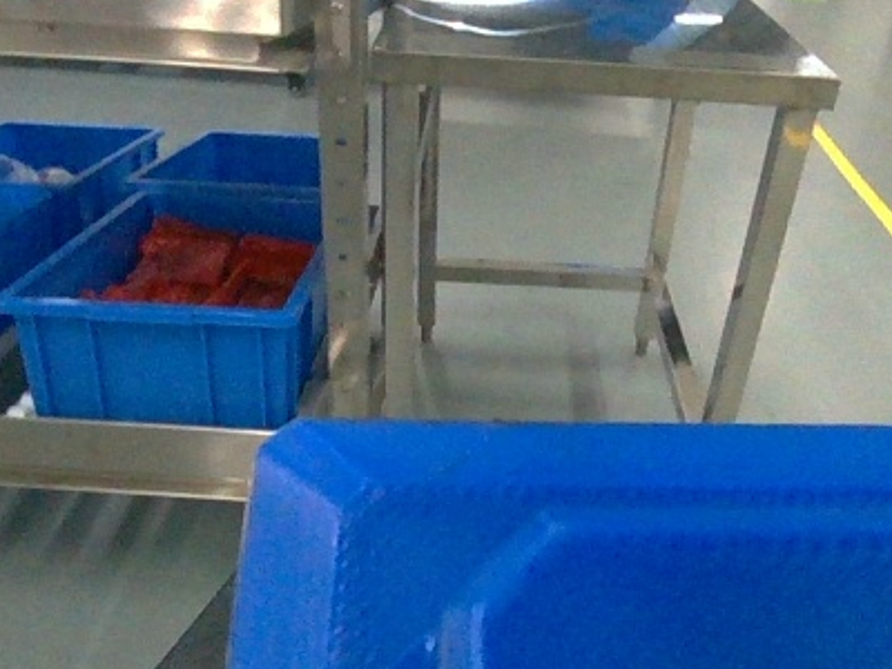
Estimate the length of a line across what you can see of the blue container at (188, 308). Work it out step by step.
Real span ≈ 37.7 cm
Edges: (1, 308), (324, 308)
Span in the image = 324 − 1 = 323 px
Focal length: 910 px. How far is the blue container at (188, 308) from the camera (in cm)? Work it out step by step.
Distance from the camera = focal length × real span ÷ span in the image = 910 × 37.7 ÷ 323 = 106.2 cm
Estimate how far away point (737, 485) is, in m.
0.073
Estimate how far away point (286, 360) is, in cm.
107.3
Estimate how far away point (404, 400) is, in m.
1.321
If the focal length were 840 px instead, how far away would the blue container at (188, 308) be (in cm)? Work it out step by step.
Distance from the camera = focal length × real span ÷ span in the image = 840 × 37.7 ÷ 323 = 98.0 cm
